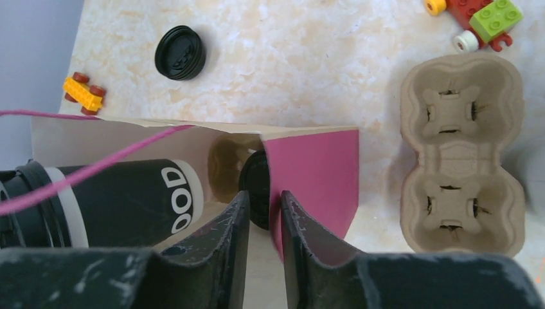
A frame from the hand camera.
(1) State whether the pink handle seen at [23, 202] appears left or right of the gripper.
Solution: My answer: left.
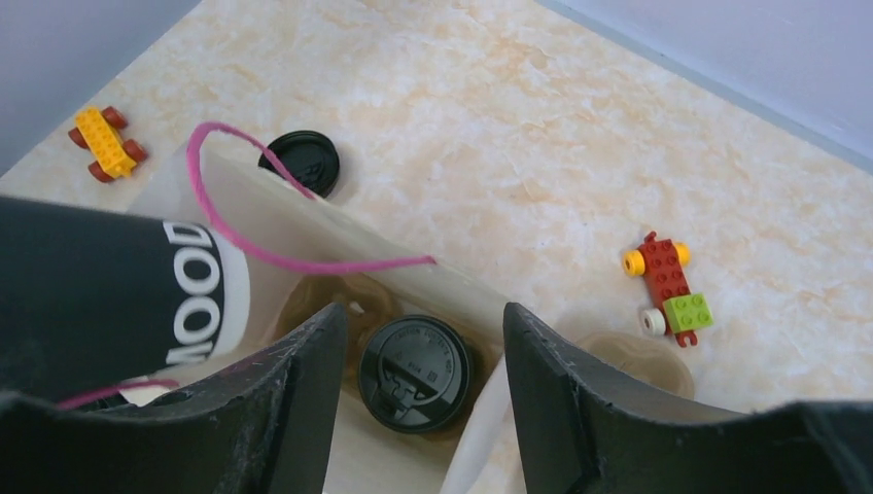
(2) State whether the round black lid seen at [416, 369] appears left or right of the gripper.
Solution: My answer: left.
